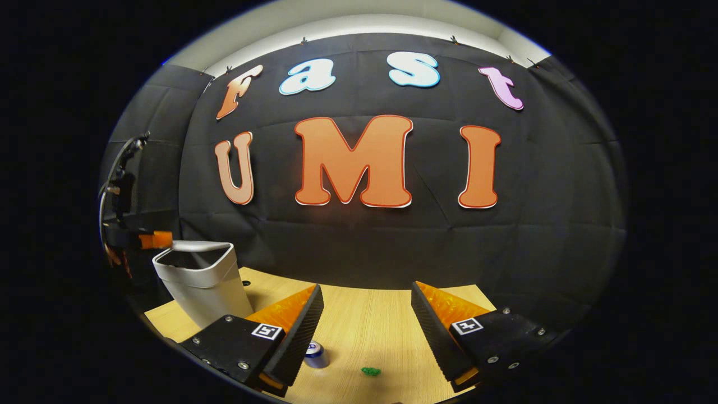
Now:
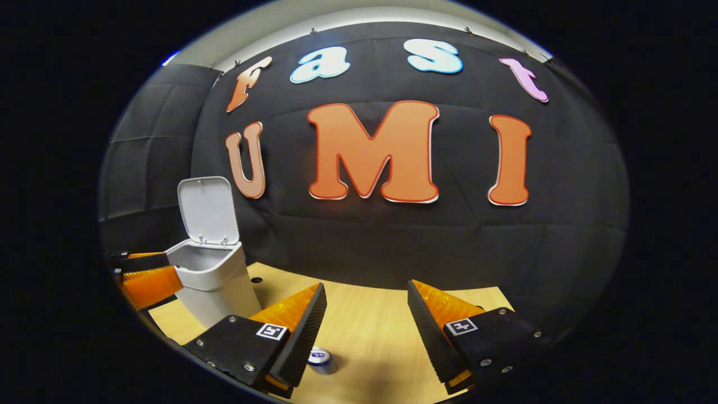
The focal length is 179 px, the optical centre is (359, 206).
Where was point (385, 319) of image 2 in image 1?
[369, 316]
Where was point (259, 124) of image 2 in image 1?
[249, 134]
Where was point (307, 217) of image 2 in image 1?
[292, 222]
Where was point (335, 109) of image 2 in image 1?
[319, 122]
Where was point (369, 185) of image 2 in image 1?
[349, 192]
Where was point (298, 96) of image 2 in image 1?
[286, 108]
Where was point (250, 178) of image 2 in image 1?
[239, 185]
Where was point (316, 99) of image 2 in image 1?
[303, 111]
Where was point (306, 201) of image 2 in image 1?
[292, 206]
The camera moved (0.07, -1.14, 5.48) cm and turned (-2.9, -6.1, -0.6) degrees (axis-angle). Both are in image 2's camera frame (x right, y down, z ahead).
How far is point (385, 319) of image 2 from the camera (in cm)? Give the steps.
Same point in image 1: (369, 316)
Lens distortion: too large to triangulate
Depth ≈ 45.3 cm
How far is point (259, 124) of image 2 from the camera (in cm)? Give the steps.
Same point in image 1: (249, 134)
Lens distortion: too large to triangulate
Depth ≈ 49.9 cm
